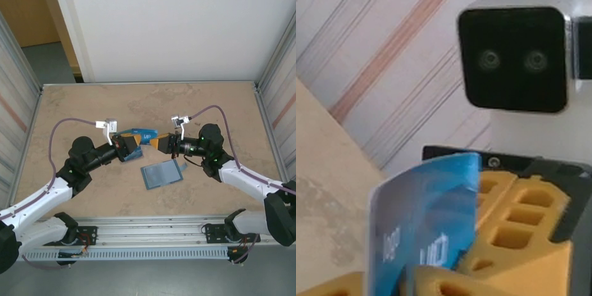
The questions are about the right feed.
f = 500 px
Is it pixel (468, 218) or the card at (423, 213) that's farther from the camera?
Answer:
pixel (468, 218)
In this photo, does pixel (521, 127) lie less than 300 mm from the point the shot was taken from? Answer yes or no.
Answer:
yes
Given 100 mm, is pixel (469, 14) nearer the camera than that? Answer yes or no.
Answer:
no
how far away is pixel (377, 84) from the camera in this shot
Answer:
803 mm
